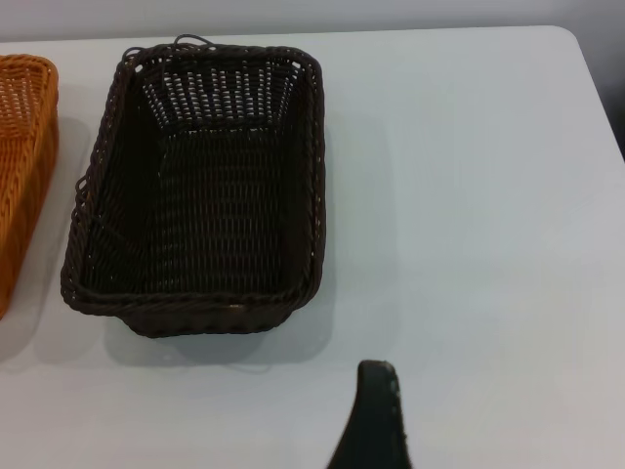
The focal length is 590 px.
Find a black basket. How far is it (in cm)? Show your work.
Pixel: (206, 187)
Edge pixels: (183, 335), (220, 45)
Size in pixels = sqrt((220 - 183)**2 + (335 - 45)**2) = 292 px
True size ~ 28.3 cm
Distance = focal length * true size / size in pixels = 590 * 28.3 / 292 = 57.2 cm
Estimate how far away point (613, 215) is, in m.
0.571
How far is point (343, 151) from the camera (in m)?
0.626
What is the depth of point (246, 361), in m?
0.502
